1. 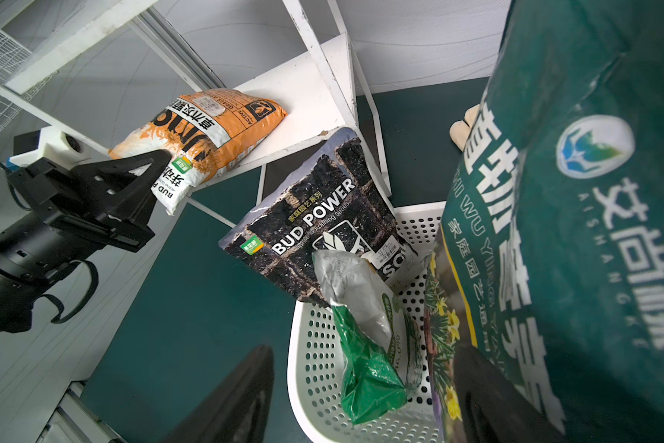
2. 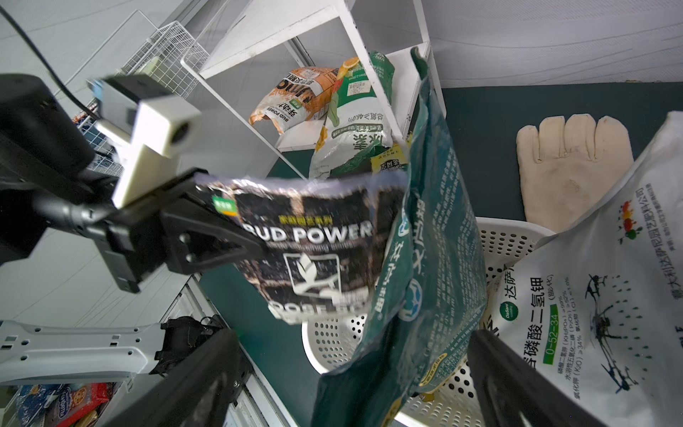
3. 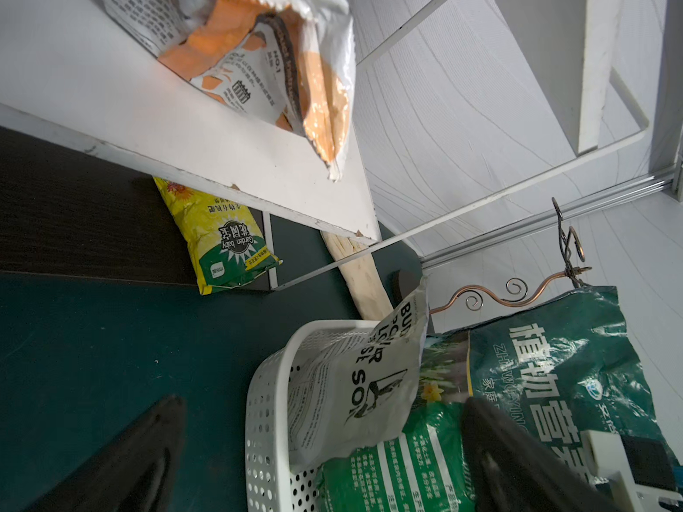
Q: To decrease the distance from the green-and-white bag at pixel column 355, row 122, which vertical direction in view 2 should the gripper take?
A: Up.
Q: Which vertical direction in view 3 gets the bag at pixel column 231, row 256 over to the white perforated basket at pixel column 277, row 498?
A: Down.
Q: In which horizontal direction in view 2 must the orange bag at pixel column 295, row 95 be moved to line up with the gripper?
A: Right.
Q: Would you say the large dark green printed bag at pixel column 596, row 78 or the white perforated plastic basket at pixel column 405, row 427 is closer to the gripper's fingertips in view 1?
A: The large dark green printed bag.
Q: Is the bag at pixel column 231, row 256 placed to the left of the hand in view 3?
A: Yes.
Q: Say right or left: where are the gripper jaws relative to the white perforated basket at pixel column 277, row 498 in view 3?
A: Right.
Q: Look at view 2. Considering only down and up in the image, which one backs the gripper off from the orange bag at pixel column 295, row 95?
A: Down.
